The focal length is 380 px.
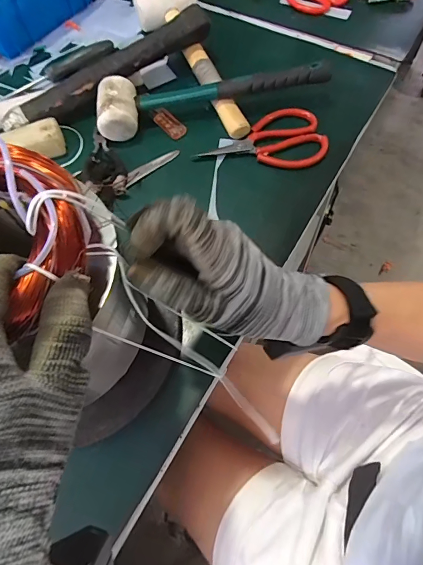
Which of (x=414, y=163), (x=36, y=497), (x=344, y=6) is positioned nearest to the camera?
(x=36, y=497)

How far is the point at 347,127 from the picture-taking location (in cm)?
46.2

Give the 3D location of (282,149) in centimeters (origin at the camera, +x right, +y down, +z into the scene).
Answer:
(8.5, -16.1, 44.1)

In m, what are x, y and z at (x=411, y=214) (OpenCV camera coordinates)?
(0.657, -0.229, 1.207)

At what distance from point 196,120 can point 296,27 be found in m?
0.25

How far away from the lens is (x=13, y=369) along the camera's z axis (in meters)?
0.16

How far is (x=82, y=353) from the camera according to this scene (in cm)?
18.0

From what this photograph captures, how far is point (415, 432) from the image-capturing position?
0.42 metres

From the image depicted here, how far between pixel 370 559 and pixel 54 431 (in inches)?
12.11

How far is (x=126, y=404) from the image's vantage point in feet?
1.07

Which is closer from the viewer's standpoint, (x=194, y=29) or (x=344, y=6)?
(x=194, y=29)

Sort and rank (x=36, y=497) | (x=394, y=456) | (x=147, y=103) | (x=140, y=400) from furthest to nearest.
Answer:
1. (x=147, y=103)
2. (x=394, y=456)
3. (x=140, y=400)
4. (x=36, y=497)

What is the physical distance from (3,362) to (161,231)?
0.319 ft

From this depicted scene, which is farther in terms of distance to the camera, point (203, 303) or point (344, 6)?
point (344, 6)

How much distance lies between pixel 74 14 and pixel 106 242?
532 mm

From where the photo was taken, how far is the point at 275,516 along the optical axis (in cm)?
43.7

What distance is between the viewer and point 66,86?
0.45 meters

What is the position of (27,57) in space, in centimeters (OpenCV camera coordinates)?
(-26.8, -32.9, 53.1)

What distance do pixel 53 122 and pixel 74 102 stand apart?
0.135 feet

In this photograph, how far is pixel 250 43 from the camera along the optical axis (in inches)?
20.92

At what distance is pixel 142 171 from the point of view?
44.1cm

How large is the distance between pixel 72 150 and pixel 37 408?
39.0 cm

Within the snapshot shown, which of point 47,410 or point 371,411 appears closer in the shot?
point 47,410
